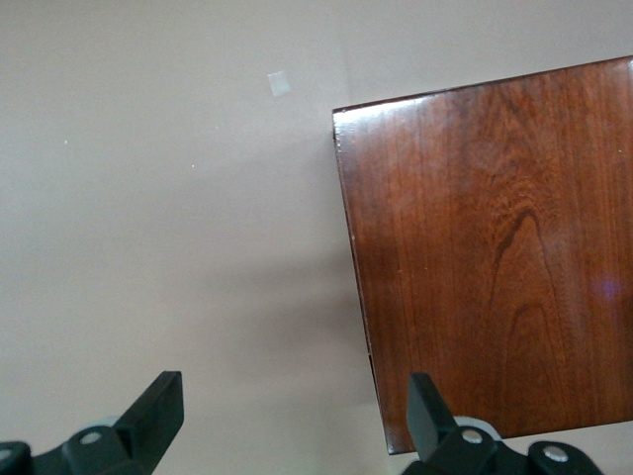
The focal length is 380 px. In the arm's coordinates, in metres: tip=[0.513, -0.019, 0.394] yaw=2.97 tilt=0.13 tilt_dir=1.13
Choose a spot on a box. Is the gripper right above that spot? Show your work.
Box: pixel (495, 248)
Where the gripper would land: (321, 227)
Offset right in the picture ≈ 0.162 m
Offset up in the picture ≈ 0.014 m, after correcting for the viewing angle (in raw pixels, the point is below the landing spot)
Picture right, in the arm's axes = (cos(yaw), sin(yaw)) = (cos(2.97), sin(2.97)) = (-0.985, 0.171)
Picture up, in the arm's axes = (-sin(yaw), cos(yaw)) = (-0.171, -0.985)
Move = offset right × picture right + offset up × picture up = 0.162 × (-0.985, 0.171) + 0.014 × (-0.171, -0.985) = (-0.162, 0.014) m
Goal = tip + move = (0.513, -0.019) + (-0.162, 0.014) = (0.351, -0.005) m
Distance to move = √((-0.162)² + 0.014²) = 0.163 m
Lined up (within 0.02 m)? 0.163 ≥ 0.02, so no
